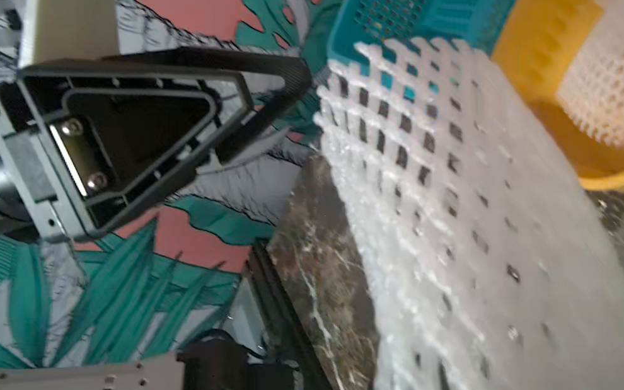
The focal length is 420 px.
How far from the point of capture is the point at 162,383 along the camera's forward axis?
50.5 cm

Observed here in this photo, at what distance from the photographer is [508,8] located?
31.3 cm

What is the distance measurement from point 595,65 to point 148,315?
0.80 metres

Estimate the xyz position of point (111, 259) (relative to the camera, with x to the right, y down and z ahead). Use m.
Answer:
(-0.308, 0.089, 0.778)

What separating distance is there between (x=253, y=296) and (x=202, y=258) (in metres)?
0.12

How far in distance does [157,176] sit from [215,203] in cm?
62.0

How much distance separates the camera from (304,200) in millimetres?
714

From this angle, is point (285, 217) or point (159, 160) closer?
point (159, 160)

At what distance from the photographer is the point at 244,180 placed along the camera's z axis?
798 millimetres

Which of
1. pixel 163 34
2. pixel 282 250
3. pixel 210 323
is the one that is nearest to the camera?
pixel 163 34

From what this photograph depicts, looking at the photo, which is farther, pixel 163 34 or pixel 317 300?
pixel 163 34

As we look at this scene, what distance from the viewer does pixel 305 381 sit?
569 millimetres

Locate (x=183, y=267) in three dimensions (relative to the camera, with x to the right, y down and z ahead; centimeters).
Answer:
(-21.3, 11.2, 82.7)

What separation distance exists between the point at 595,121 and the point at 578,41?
0.10m

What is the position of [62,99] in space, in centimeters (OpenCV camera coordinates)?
(-8.9, -3.5, 17.6)

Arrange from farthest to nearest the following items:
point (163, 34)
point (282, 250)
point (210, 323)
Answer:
point (210, 323) → point (282, 250) → point (163, 34)

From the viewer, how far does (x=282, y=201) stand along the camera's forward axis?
840mm

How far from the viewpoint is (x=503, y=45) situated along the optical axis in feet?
1.04

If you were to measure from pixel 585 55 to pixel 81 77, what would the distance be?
11.54 inches

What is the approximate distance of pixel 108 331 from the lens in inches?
32.60

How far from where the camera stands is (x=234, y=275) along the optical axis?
0.87 meters

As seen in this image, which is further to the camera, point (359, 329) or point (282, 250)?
point (282, 250)

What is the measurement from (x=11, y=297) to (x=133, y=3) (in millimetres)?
445
